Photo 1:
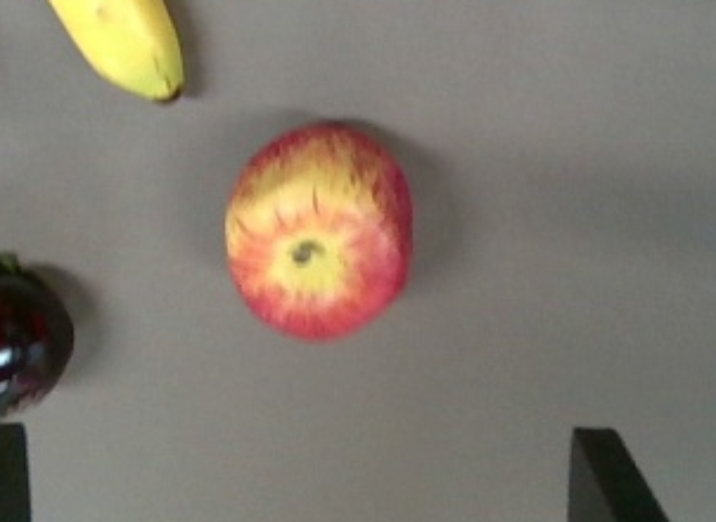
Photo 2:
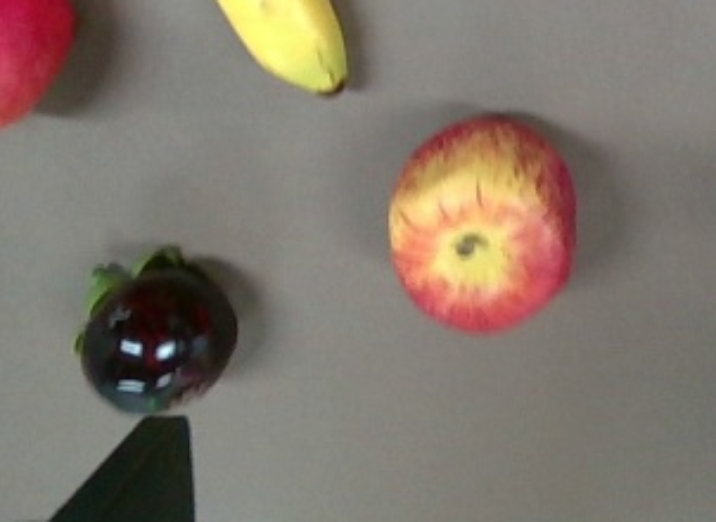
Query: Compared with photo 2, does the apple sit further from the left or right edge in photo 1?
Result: right
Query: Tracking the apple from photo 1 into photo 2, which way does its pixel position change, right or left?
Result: right
